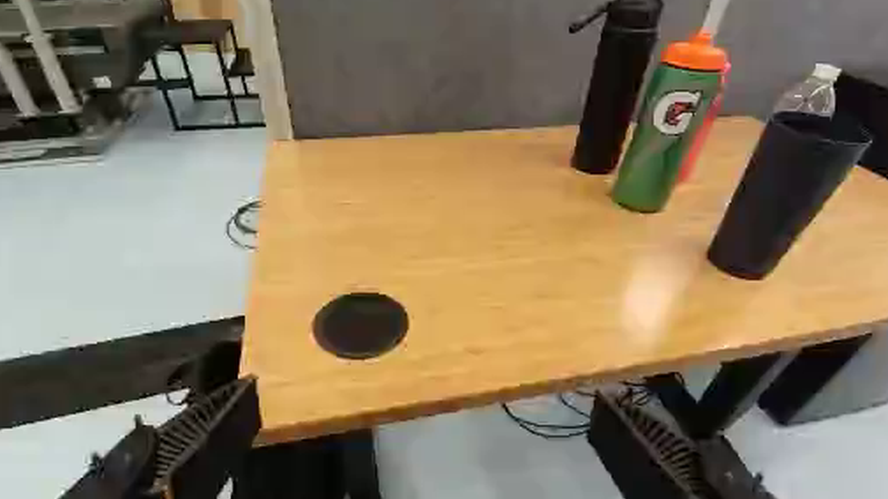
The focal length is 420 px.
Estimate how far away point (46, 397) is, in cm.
116.0
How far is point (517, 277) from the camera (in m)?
0.483
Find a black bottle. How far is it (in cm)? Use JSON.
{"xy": [617, 89], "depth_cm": 61.8}
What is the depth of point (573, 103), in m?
0.886
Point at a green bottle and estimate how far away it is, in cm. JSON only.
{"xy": [658, 141], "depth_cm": 54.6}
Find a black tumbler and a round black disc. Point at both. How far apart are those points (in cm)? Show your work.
Black tumbler: pixel (790, 194), depth ≈ 42.1 cm
Round black disc: pixel (358, 323), depth ≈ 41.4 cm
Difference in the image plane ≈ 45.5 cm
Depth difference = 42.1 - 41.4 = 0.7 cm
Total distance = √(difference in the image plane² + depth difference²) = √(45.5² + 0.7²) = 45.5 cm
